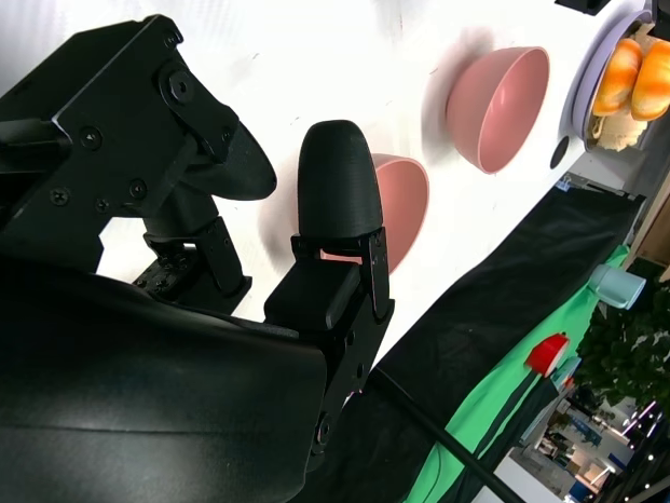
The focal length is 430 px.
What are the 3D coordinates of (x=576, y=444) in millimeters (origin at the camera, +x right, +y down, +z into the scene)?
(3227, 2575, 5592)

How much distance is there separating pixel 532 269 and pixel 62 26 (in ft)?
3.043

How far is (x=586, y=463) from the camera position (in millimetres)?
5488

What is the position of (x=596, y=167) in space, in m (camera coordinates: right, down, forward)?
(0.970, -0.311, 1.565)

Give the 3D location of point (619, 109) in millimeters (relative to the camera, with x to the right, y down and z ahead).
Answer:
(433, -216, 639)

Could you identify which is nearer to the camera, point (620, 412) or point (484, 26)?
point (484, 26)

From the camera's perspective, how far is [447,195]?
1.695ft

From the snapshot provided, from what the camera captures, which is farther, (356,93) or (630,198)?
(630,198)

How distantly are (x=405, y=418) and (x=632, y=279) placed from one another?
22.73 inches

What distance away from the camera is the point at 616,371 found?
116.13 inches

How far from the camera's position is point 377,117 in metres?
0.361

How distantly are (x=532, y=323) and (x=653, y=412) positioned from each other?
20.920 ft

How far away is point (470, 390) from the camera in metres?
0.795

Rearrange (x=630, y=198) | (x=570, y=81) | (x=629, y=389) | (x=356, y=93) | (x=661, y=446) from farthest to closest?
(x=661, y=446), (x=629, y=389), (x=630, y=198), (x=570, y=81), (x=356, y=93)

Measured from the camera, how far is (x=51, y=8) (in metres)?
0.179

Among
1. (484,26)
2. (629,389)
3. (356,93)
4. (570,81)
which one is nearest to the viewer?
(356,93)

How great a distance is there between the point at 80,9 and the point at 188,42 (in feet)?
0.170

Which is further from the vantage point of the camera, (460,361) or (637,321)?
(637,321)

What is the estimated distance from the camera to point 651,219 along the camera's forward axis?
5.469 ft

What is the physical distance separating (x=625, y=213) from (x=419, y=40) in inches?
33.58

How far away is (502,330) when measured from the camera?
0.842 metres

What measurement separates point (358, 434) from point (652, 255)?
5.143 feet

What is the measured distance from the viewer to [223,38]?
0.237 meters
